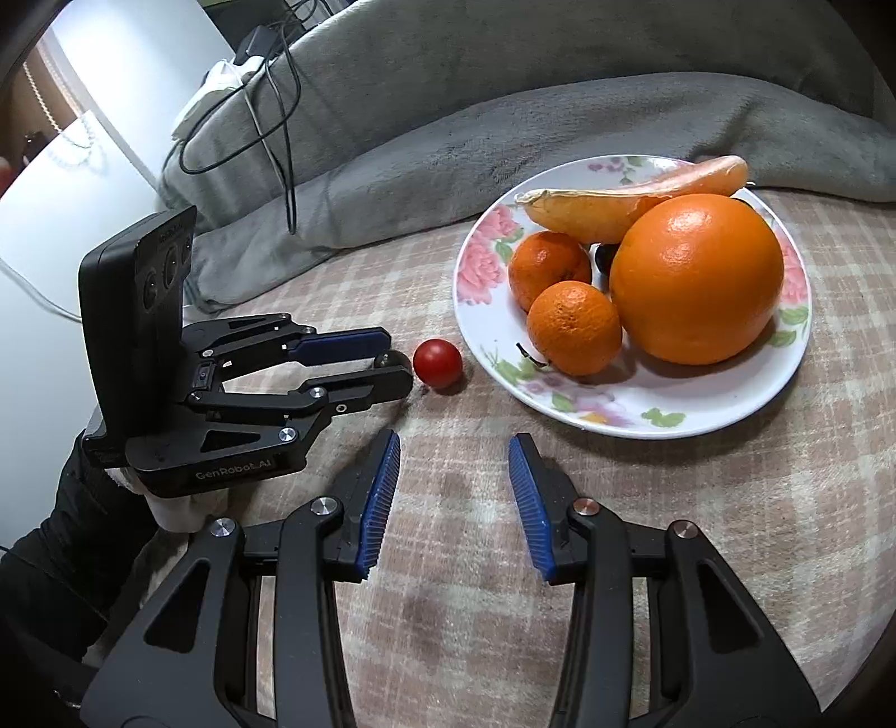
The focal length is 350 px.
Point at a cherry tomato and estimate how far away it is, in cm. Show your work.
Position in the image: (437, 357)
Edges: (419, 345), (456, 381)
Apparent size = sqrt((456 - 419)^2 + (381 - 345)^2) = 52 px
Actual size: about 2.5 cm
Distance from the camera = focal length * actual size / apparent size = 350 * 2.5 / 52 = 16.8 cm
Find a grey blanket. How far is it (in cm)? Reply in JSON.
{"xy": [430, 107], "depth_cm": 22.3}
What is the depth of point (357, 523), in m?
0.07
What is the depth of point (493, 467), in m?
0.14
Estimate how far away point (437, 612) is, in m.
0.11
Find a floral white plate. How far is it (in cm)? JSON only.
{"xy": [642, 397], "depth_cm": 11.0}
